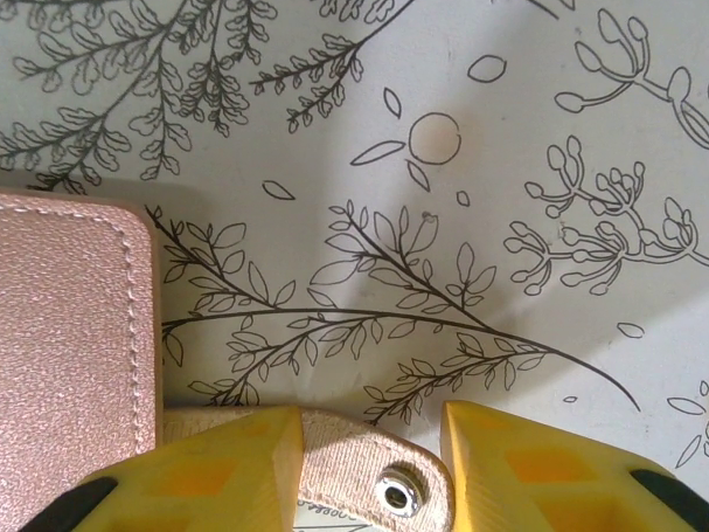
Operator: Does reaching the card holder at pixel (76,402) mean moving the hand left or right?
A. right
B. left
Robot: B. left
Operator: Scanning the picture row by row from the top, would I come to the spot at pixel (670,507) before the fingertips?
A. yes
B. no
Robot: B. no
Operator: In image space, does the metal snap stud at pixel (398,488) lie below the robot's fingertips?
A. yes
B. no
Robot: A. yes
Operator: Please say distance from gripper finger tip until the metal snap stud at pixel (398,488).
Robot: 0.5 in
